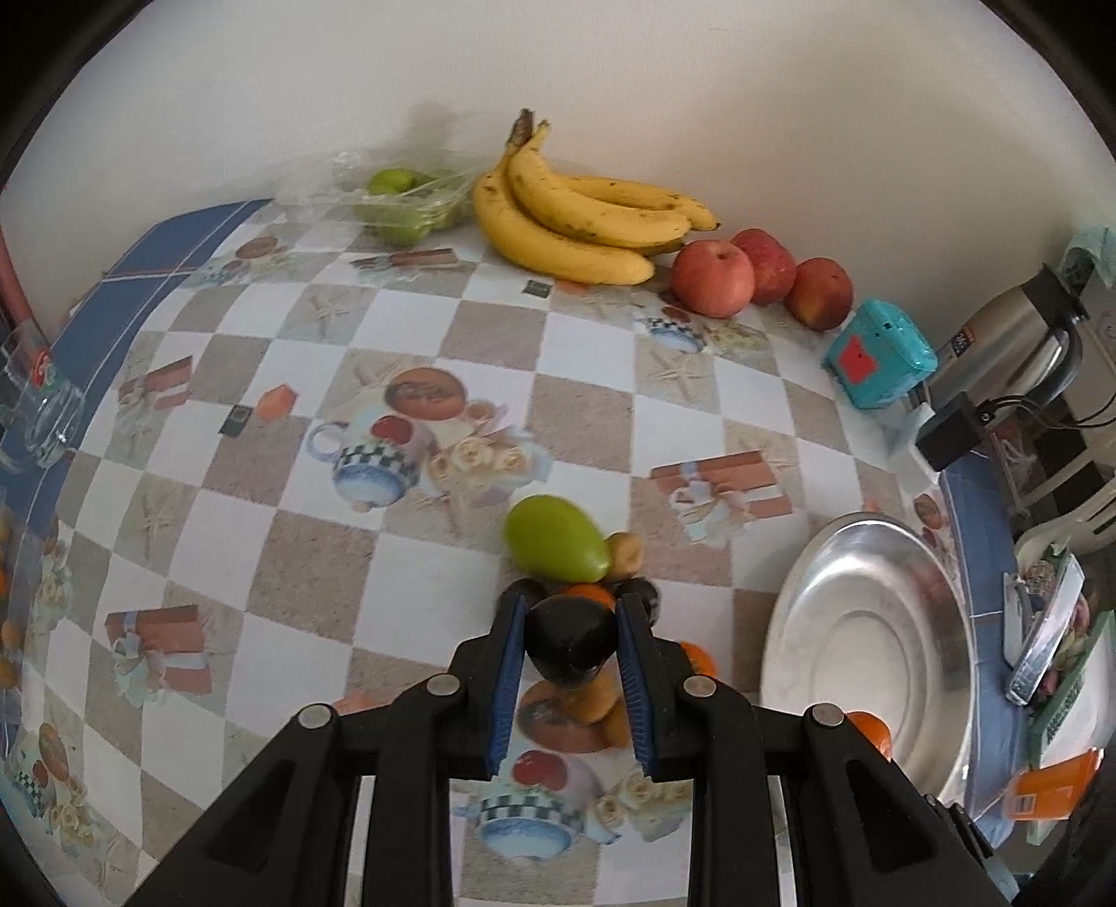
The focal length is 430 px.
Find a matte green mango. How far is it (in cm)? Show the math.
Position in the image: (555, 537)
Endpoints: (504, 528), (609, 550)
Size in pixels = √((609 - 504)² + (550 - 528)²) = 107 px
Real size ≈ 5.0 cm
Distance = focal length · real size / size in pixels = 430 · 5.0 / 107 = 20.1 cm
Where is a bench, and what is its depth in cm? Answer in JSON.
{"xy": [390, 587], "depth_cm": 19.9}
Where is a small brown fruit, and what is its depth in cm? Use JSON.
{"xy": [626, 551], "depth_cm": 20.8}
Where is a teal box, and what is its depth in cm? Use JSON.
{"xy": [881, 354], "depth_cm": 28.6}
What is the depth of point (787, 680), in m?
0.21
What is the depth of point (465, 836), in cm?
14.9
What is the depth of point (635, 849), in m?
0.16
